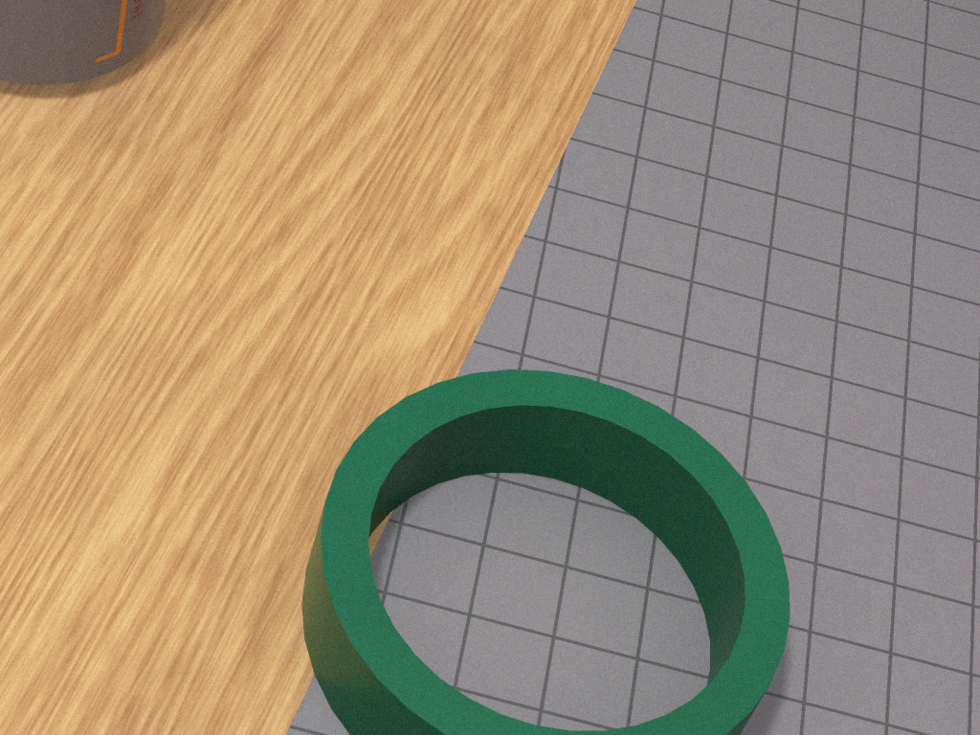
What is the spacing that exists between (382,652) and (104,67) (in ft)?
0.564

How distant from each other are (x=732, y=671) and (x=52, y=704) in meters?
0.130

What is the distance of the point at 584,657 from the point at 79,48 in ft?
0.590

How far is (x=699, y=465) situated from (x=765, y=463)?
0.132ft

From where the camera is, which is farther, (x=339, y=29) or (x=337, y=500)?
(x=339, y=29)

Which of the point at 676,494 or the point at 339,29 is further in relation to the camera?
the point at 339,29

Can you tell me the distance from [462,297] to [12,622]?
0.132 metres

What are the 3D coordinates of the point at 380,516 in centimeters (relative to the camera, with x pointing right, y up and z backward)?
(-2.3, -3.1, -47.3)

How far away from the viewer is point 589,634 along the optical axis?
472mm

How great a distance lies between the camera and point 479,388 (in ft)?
1.555

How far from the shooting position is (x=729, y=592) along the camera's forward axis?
46.6 centimetres

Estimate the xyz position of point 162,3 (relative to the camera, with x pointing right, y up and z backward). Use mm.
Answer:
(-76, 85, -536)

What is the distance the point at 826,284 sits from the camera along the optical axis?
0.548m

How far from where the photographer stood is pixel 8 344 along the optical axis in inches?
19.09

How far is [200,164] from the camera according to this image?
0.528 meters

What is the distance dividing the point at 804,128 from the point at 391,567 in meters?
0.179

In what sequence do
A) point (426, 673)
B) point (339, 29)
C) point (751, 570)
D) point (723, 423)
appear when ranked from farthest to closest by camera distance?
point (339, 29)
point (723, 423)
point (751, 570)
point (426, 673)

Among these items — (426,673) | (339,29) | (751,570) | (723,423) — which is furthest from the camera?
(339,29)

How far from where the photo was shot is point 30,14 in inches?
19.97

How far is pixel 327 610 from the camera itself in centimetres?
43.7

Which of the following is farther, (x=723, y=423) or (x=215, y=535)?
(x=723, y=423)

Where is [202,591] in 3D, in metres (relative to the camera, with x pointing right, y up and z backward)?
(-0.057, -0.045, -0.457)

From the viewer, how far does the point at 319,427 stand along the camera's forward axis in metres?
0.489
